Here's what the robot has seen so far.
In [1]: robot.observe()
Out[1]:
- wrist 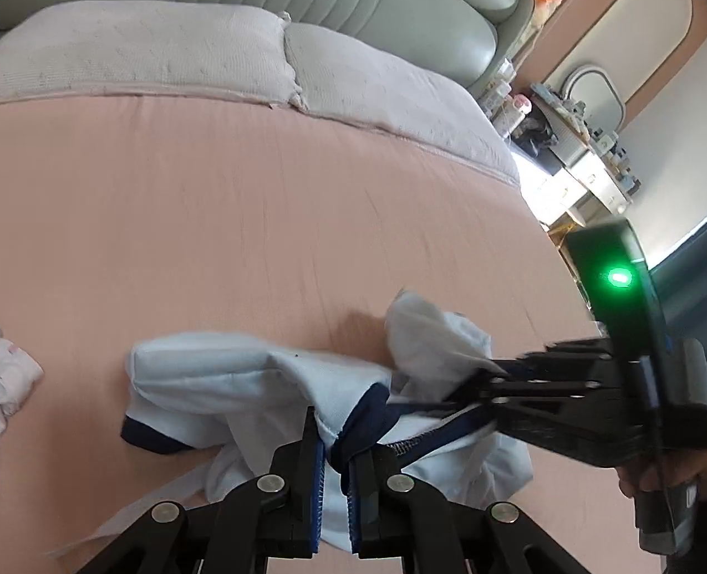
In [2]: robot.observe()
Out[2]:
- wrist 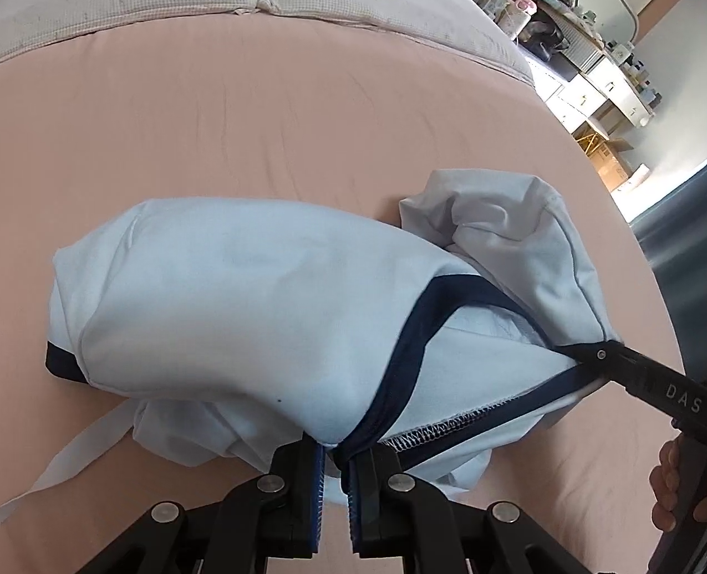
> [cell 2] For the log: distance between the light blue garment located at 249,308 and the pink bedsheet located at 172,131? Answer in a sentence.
It comes to 21.8 cm.
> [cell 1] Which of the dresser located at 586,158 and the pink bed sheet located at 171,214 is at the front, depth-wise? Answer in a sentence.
That would be the pink bed sheet.
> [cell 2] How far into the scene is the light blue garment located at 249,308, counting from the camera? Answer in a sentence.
It's about 10.2 cm away.
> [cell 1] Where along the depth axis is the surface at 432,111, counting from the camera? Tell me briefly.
Estimated at 70.6 cm.
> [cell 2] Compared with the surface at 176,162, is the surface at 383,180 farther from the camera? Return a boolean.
True
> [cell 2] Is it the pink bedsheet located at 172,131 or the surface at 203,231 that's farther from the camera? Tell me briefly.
Probably the pink bedsheet located at 172,131.
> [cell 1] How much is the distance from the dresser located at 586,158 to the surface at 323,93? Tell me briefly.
About 120.8 cm.
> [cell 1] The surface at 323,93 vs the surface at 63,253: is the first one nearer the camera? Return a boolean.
False
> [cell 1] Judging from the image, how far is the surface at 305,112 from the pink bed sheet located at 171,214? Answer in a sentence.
It's about 33.2 cm.
